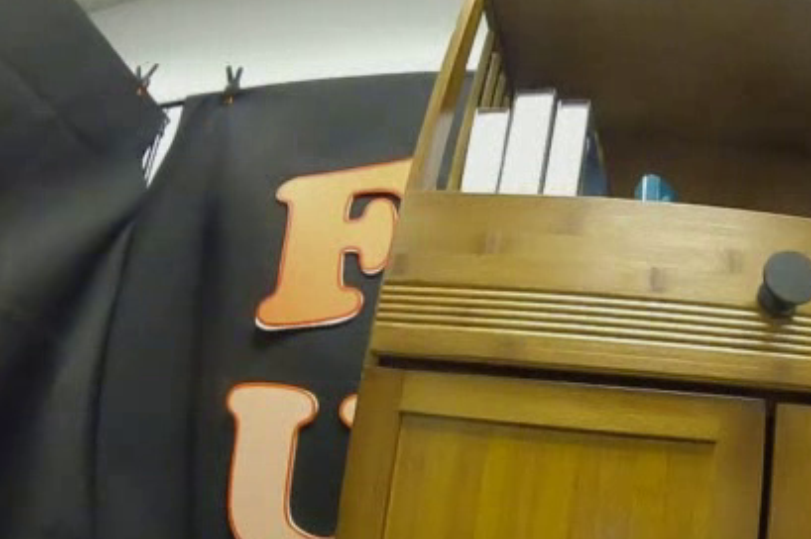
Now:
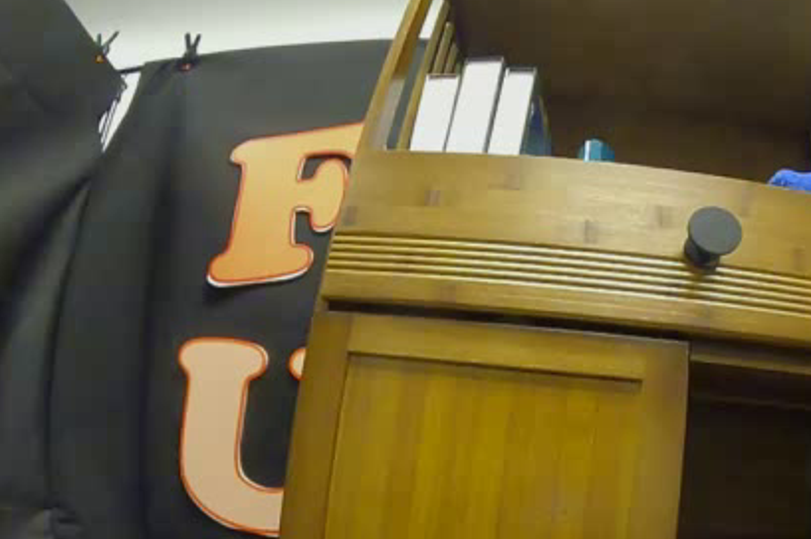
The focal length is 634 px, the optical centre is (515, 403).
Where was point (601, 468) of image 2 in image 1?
[673, 536]
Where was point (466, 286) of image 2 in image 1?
[527, 341]
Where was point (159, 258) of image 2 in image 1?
[205, 299]
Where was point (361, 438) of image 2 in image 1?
[415, 501]
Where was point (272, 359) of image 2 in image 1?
[322, 406]
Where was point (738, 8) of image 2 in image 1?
[792, 31]
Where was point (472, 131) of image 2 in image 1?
[526, 170]
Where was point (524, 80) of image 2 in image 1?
[577, 114]
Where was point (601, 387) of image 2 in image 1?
[673, 449]
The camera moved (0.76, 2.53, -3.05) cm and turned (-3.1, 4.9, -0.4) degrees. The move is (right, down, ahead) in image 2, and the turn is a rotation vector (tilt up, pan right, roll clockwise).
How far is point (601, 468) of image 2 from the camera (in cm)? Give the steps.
Match in image 1: (673, 536)
Lens distortion: too large to triangulate
Estimated depth ≈ 43.5 cm
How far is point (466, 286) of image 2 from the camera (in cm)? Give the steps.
Match in image 1: (527, 341)
Lens distortion: too large to triangulate
Estimated depth ≈ 45.3 cm
